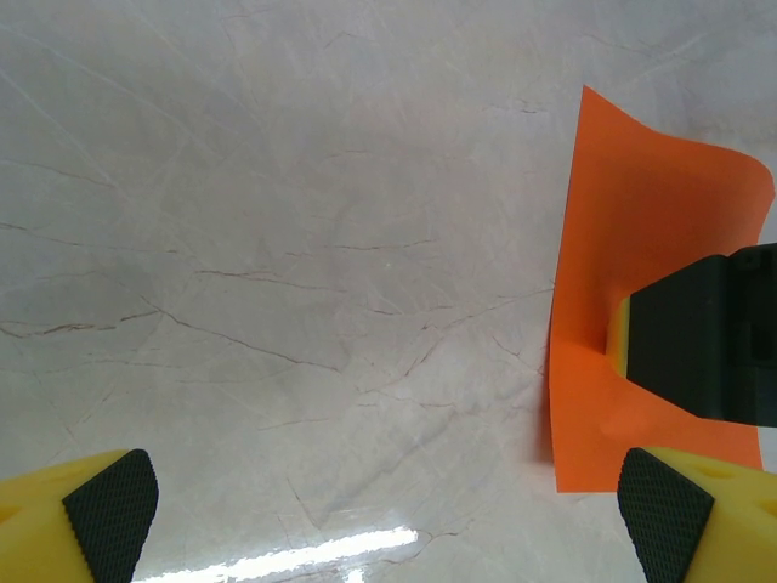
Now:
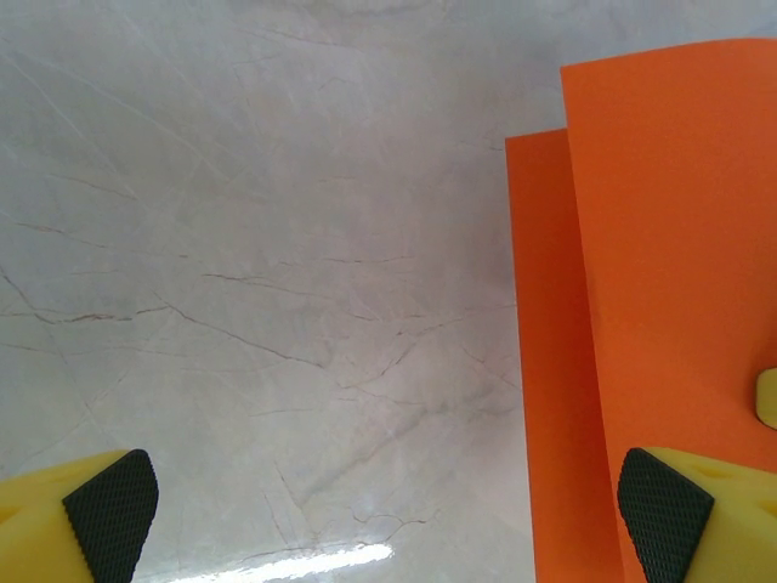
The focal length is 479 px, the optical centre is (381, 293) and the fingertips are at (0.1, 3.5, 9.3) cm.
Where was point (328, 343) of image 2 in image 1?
[344, 342]
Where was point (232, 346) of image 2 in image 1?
[234, 353]
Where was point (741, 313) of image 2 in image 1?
out of view
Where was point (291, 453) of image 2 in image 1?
[306, 469]
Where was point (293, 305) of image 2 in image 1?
[302, 301]
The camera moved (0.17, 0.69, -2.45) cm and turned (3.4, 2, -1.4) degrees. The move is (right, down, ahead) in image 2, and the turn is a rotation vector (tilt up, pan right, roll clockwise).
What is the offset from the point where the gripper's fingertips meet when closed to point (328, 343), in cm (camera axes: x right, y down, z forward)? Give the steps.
In image 1: (344, 342)
Lens distortion: small
With the camera's turn undone = (344, 342) rotated by (-3.4, -2, 1.4) degrees = (325, 370)
Shift in y = 370 − 343 = 27 px
Pixels from centre = 370 − 293 = 77 px
Depth = (focal length × move down − pixels from centre × move ahead) ÷ shift = (479 × 0.69 − 77 × (-2.45)) ÷ 27 = (330.51 − (-188.65)) ÷ 27 = 519.16 ÷ 27 = 19.2 cm
Right of the camera = (x − centre x) × depth ÷ focal length = (328 − 381) × 19.2 ÷ 479 = -2.1 cm
Down from the camera = (y − centre y) × depth ÷ focal length = (343 − 293) × 19.2 ÷ 479 = 2.0 cm
From the fingertips = (right, down, depth) − fingertips = (-2.1, 2.0, 19.2) − (0.1, 3.5, 9.3) = (-2.2, -1.5, 9.9) cm
If I closed now, would that point be between the fingertips? no
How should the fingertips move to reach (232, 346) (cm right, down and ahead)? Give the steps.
In image 1: (234, 353)
Lens distortion: small
With the camera's turn undone = (234, 353) rotated by (-3.4, -2, 1.4) degrees = (212, 379)
Shift in y = 379 − 346 = 33 px
Pixels from centre = 379 − 293 = 86 px
Depth = (focal length × move down − pixels from centre × move ahead) ÷ shift = (479 × 0.69 − 86 × (-2.45)) ÷ 33 = (330.51 − (-210.7)) ÷ 33 = 541.21 ÷ 33 = 16.4 cm
Right of the camera = (x − centre x) × depth ÷ focal length = (232 − 381) × 16.4 ÷ 479 = -5.1 cm
Down from the camera = (y − centre y) × depth ÷ focal length = (346 − 293) × 16.4 ÷ 479 = 1.8 cm
From the fingertips = (right, down, depth) − fingertips = (-5.1, 1.8, 16.4) − (0.1, 3.5, 9.3) = (-5.2, -1.7, 7.1) cm
If I closed now, would that point be between the fingertips? no
